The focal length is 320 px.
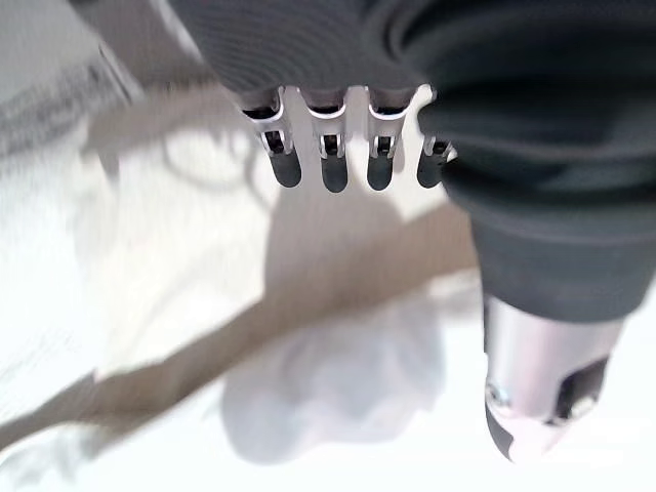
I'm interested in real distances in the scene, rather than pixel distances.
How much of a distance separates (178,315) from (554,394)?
286 millimetres

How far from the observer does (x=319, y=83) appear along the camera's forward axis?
78 millimetres

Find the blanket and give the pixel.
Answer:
(154, 267)

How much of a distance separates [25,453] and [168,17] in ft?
1.832

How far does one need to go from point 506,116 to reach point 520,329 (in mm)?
46

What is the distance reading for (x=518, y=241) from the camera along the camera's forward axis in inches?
2.43

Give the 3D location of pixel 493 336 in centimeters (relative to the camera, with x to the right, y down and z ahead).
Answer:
(3.9, 1.8, 8.0)

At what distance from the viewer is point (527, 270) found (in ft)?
0.209

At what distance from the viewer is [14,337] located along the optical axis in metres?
0.292

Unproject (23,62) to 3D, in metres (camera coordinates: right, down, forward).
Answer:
(-0.390, -0.253, 0.390)

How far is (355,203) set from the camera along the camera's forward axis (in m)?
0.300

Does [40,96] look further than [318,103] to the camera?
Yes

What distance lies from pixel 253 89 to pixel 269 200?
226mm

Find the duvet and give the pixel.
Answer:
(339, 378)

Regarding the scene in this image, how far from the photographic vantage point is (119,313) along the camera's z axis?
292mm

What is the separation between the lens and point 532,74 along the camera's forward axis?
4.8cm

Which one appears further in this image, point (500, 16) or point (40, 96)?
point (40, 96)

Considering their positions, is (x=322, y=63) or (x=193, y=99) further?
(x=193, y=99)

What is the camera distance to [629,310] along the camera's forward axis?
0.204 ft
